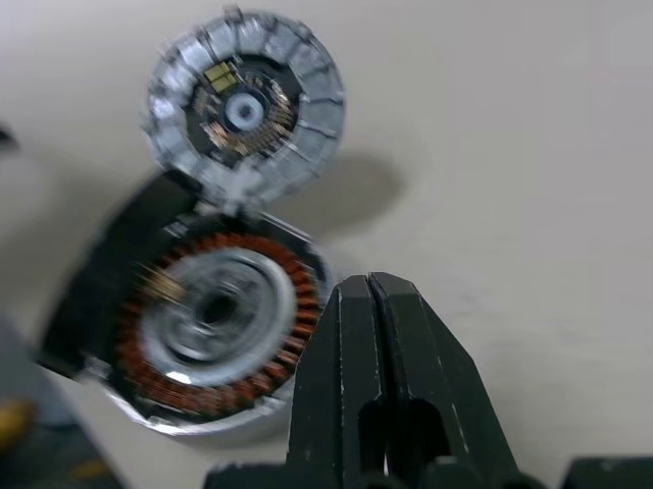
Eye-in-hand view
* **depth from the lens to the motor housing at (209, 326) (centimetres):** 15.4
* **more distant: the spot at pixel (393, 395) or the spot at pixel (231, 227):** spot at pixel (231, 227)
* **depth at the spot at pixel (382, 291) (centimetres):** 8.5
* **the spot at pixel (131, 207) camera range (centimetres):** 15.7
